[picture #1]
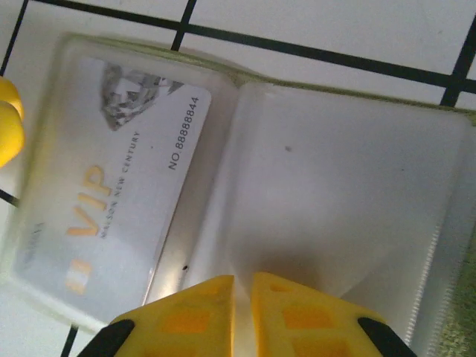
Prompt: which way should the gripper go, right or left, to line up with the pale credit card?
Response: left

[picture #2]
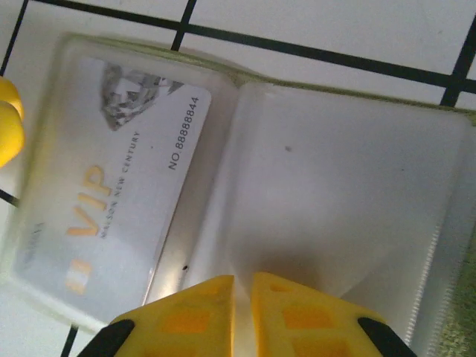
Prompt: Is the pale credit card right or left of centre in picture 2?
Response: left

